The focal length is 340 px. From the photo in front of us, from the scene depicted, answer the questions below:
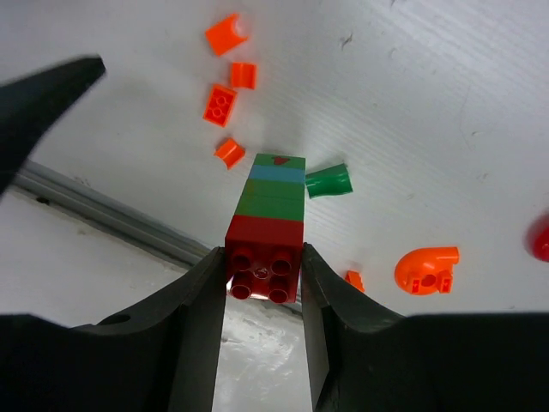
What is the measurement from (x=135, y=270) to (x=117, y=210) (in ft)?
0.18

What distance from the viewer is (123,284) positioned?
0.30m

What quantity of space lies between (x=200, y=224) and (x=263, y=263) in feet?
0.47

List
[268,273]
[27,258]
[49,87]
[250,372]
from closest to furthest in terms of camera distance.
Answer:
[49,87] < [268,273] < [27,258] < [250,372]

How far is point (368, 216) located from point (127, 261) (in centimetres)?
20.5

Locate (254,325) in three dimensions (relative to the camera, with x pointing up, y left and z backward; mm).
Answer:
(-110, 21, -318)

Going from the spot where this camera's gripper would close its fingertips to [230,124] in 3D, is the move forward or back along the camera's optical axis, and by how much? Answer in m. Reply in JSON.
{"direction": "forward", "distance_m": 0.088}

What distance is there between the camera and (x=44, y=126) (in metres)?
0.11

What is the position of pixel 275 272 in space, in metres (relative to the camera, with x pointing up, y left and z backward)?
(-0.026, 0.000, -0.139)

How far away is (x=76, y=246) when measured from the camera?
11.30 inches

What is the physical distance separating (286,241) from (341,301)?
57 millimetres

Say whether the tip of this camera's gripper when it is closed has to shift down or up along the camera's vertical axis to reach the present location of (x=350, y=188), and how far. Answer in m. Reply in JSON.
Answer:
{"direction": "up", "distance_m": 0.033}

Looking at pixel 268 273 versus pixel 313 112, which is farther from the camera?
pixel 313 112

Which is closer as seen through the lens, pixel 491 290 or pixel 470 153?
pixel 470 153

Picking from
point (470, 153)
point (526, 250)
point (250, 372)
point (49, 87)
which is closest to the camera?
point (49, 87)

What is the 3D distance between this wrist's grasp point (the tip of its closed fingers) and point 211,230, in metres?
0.14

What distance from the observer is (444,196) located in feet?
0.83

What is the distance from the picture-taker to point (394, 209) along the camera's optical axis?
260mm

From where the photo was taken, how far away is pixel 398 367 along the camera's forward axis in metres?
0.04

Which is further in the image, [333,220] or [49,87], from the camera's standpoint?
[333,220]

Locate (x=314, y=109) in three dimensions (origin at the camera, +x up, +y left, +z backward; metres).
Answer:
(0.067, -0.026, -0.230)

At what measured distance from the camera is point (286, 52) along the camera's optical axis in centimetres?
21.5

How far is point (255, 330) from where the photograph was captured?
0.32 meters

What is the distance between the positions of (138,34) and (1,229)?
0.672 feet

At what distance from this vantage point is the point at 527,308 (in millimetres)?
297

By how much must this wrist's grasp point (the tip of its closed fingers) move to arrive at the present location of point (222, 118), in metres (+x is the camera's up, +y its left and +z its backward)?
(0.079, 0.030, -0.076)
